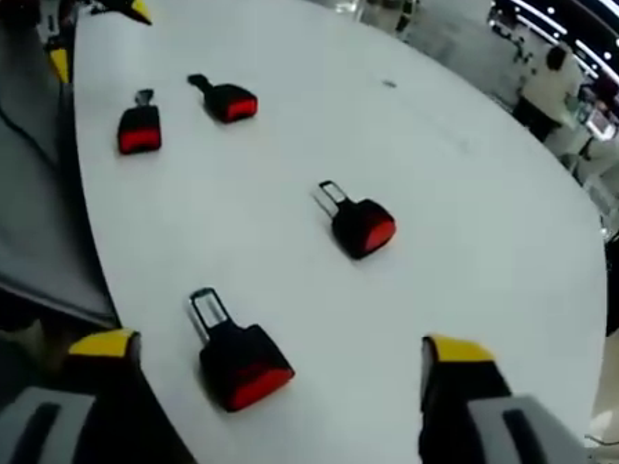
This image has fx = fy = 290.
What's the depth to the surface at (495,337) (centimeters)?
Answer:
Approximately 25.6 cm
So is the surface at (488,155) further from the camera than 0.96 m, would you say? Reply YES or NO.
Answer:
NO
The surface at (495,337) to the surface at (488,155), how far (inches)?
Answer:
Approximately 16.4 in
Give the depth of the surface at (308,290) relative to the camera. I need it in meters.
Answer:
Approximately 0.237 m
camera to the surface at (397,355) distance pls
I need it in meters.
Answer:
Approximately 0.221 m
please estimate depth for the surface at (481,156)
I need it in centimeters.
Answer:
Approximately 50.3 cm
